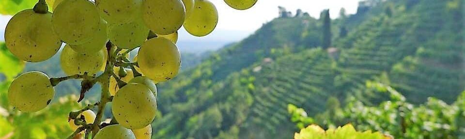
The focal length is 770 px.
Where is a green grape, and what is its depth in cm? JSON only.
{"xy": [31, 36], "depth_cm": 20.6}
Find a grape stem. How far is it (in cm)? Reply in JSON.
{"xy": [66, 78], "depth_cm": 21.6}
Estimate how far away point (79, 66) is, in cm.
22.8
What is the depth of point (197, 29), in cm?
24.2
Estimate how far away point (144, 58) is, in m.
0.215
